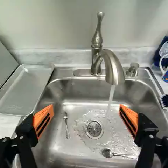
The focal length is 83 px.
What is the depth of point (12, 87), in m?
0.457
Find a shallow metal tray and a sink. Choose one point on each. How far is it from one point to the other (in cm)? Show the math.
Shallow metal tray: at (23, 89), depth ≈ 44.6 cm
Sink: at (142, 92), depth ≈ 42.8 cm
Offset across the image ≈ 62.8 cm
Depth offset = 44.6 - 42.8 = 1.8 cm
Straight-line distance = sqrt(offset across the image^2 + depth offset^2) = sqrt(62.8^2 + 1.8^2) = 62.8 cm
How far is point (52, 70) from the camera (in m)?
0.501
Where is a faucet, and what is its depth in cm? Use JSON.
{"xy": [113, 68], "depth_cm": 21.6}
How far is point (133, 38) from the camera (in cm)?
42.0
